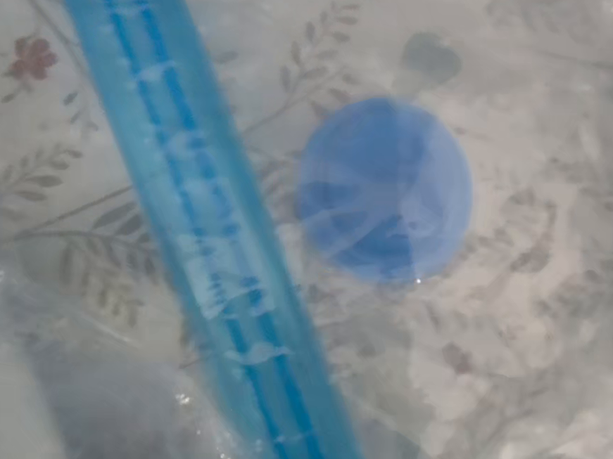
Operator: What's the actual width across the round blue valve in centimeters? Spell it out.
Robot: Six centimetres.
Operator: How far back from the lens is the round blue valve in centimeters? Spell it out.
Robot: Fifteen centimetres.
